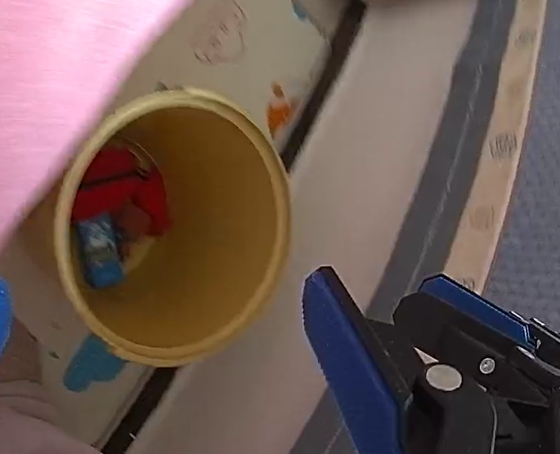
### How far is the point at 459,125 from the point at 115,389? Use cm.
Looks like 66.7 cm.

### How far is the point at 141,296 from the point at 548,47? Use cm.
Looks like 67.3 cm.

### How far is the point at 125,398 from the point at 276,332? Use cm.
Looks like 29.5 cm.

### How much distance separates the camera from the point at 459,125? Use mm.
Close to 658 mm.

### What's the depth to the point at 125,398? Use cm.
Approximately 79.8 cm.

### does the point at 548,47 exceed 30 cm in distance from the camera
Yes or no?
yes

